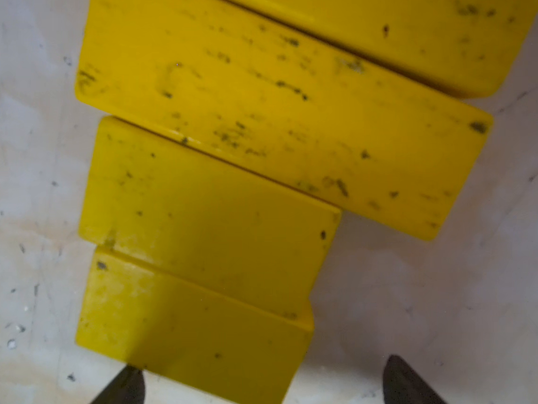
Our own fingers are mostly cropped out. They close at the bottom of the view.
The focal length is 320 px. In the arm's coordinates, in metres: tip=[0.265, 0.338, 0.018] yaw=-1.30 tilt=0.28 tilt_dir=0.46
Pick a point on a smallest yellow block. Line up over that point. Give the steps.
Smallest yellow block: pixel (155, 320)
Where the gripper would land: (261, 384)
Offset right in the image ≈ -0.028 m
Offset up in the image ≈ 0.023 m
Image right, in the arm's axes = (cos(yaw), sin(yaw)) = (cos(-1.30), sin(-1.30)) = (0.267, -0.964)
Image up, in the arm's axes = (-sin(yaw), cos(yaw)) = (0.964, 0.267)
Move = offset right × image right + offset up × image up = -0.028 × (0.267, -0.964) + 0.023 × (0.964, 0.267) = (0.015, 0.033) m
Target = tip + move = (0.265, 0.338) + (0.015, 0.033) = (0.280, 0.371) m
Length of the move = √(0.015² + 0.033²) = 0.036 m
Lined up already (within 0.02 m)? 0.036 ≥ 0.02, so no
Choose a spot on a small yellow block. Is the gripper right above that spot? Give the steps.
Small yellow block: pixel (189, 65)
Where the gripper would land: (261, 384)
Offset right in the image ≈ -0.017 m
Offset up in the image ≈ 0.082 m
Image right, in the arm's axes = (cos(yaw), sin(yaw)) = (cos(-1.30), sin(-1.30)) = (0.267, -0.964)
Image up, in the arm's axes = (-sin(yaw), cos(yaw)) = (0.964, 0.267)
Move = offset right × image right + offset up × image up = -0.017 × (0.267, -0.964) + 0.082 × (0.964, 0.267) = (0.075, 0.038) m
Target = tip + move = (0.265, 0.338) + (0.075, 0.038) = (0.340, 0.376) m
Length of the move = √(0.075² + 0.038²) = 0.084 m
Lined up (within 0.02 m)? 0.084 ≥ 0.02, so no
